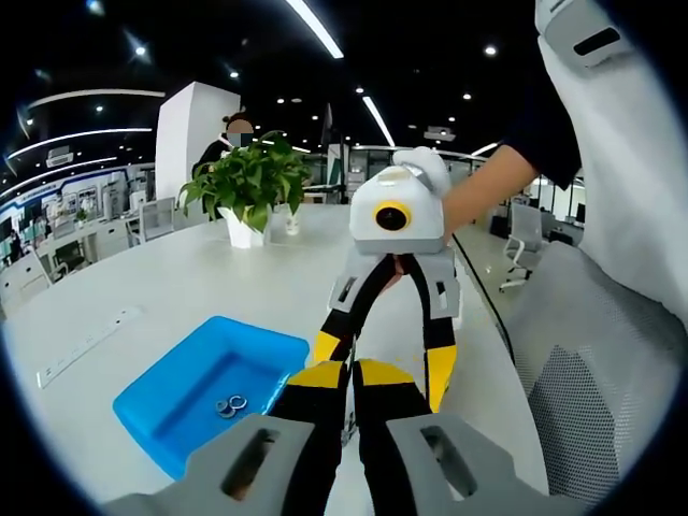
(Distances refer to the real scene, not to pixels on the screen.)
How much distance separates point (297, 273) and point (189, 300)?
231mm

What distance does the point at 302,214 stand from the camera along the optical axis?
1270 mm

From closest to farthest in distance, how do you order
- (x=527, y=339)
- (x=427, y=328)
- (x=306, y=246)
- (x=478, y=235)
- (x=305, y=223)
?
(x=427, y=328) < (x=527, y=339) < (x=306, y=246) < (x=305, y=223) < (x=478, y=235)

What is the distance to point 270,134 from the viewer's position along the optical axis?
21.74 inches

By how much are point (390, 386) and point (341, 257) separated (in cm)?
50.1

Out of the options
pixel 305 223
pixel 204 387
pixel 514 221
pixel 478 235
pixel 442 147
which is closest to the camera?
pixel 204 387

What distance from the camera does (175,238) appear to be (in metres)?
0.758

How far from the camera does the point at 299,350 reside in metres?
0.194

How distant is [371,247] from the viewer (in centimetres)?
18.7

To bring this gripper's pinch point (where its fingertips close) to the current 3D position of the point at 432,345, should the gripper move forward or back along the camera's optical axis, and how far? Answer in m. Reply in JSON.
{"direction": "forward", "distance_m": 0.025}

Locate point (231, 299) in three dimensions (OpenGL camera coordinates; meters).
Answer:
(-0.203, -0.070, -0.355)

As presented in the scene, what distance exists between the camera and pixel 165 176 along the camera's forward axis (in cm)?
240.0

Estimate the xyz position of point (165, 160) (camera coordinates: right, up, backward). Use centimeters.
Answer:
(-273.6, 147.0, -232.3)

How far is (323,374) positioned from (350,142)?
18.425ft

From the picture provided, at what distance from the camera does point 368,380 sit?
0.088 m

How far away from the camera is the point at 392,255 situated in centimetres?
19.9

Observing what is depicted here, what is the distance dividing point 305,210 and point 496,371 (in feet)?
4.509

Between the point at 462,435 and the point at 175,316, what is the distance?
39.7 centimetres

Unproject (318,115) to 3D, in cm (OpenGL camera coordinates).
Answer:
(-63.0, 308.1, -415.2)

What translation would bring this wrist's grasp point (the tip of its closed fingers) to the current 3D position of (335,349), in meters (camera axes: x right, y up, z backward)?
(-0.013, -0.010, -0.047)

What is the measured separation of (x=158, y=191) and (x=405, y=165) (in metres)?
3.936

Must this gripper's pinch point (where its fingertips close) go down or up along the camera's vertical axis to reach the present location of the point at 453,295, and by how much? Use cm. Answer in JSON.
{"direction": "up", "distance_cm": 3.1}

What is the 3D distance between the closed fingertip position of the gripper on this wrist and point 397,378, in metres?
0.035

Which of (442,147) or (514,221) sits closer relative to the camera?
(514,221)

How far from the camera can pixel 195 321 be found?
28.0 centimetres

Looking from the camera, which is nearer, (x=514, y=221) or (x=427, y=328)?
(x=427, y=328)

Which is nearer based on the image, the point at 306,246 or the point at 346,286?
the point at 346,286
